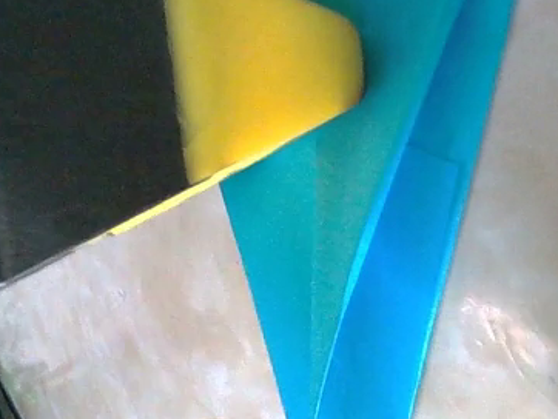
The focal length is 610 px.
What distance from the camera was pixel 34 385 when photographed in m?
0.371

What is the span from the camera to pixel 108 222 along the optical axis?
93mm

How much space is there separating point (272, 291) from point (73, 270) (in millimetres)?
158

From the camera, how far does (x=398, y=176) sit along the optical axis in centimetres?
11.3

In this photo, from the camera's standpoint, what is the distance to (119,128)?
0.091 m

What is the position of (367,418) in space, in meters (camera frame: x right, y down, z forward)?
(0.019, 0.045, 0.129)

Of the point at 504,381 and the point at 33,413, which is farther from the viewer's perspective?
the point at 33,413

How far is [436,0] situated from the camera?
0.329 feet

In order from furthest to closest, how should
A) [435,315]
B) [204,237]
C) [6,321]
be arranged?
[6,321] → [204,237] → [435,315]

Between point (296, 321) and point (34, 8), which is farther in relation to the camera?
point (296, 321)

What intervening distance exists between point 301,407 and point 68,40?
0.327ft

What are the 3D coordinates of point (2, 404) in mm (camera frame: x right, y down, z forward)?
(-198, 140, 439)

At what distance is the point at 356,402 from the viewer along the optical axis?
13.1 cm

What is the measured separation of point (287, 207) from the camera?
0.142 metres

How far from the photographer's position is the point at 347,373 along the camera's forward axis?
0.432 ft

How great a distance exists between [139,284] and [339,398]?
0.358ft

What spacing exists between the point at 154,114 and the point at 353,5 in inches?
1.89

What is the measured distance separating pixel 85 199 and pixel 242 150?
0.98 inches

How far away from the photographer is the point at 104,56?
0.295ft

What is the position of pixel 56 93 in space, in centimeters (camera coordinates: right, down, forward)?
(-3.3, -1.7, 9.1)

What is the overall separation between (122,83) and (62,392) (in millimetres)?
276

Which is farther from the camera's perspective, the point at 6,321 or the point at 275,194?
the point at 6,321

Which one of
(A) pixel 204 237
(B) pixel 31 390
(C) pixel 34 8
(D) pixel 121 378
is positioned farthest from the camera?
(B) pixel 31 390
